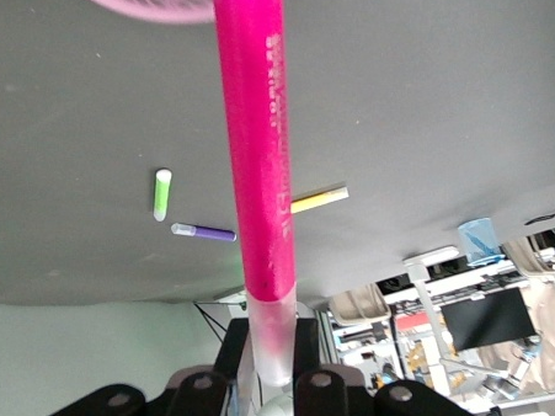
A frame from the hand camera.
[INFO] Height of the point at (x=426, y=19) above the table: 0 mm
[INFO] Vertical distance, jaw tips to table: 219 mm
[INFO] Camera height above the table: 222 mm
